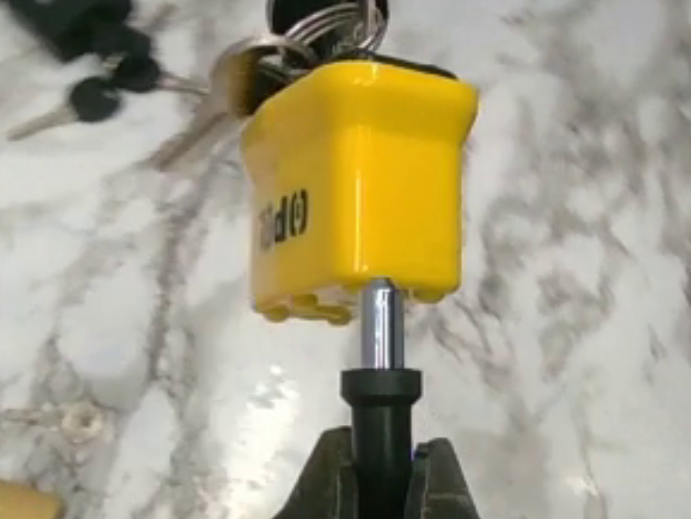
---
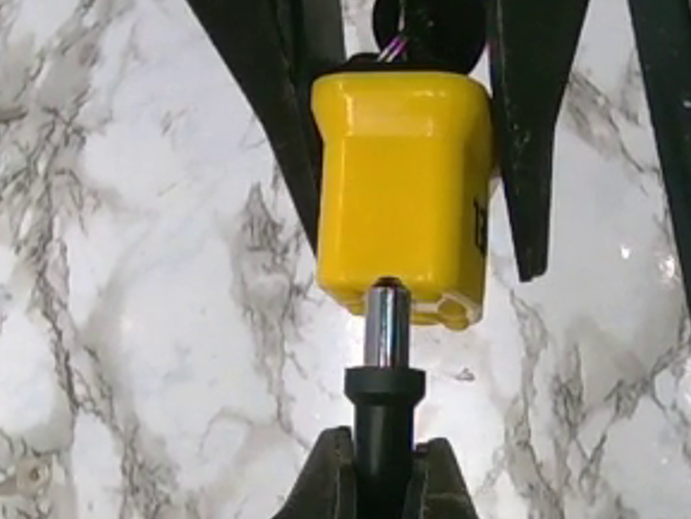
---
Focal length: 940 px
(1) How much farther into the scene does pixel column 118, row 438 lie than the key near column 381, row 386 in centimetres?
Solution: 32.2 cm
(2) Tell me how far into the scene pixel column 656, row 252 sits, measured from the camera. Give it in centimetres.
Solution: 44.3 cm
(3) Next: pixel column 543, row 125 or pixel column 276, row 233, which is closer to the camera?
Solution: Pixel column 543, row 125
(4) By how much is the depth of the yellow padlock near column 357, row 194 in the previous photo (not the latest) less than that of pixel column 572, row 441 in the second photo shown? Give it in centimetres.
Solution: 27.3 cm
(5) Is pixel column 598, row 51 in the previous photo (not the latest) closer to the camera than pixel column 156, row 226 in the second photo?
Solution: No
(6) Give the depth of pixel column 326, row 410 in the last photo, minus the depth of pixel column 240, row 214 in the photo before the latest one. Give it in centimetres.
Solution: -7.2 cm
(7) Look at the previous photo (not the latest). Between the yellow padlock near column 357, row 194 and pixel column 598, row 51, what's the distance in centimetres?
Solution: 51.9 cm
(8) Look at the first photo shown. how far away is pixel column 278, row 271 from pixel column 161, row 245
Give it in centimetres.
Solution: 35.5 cm
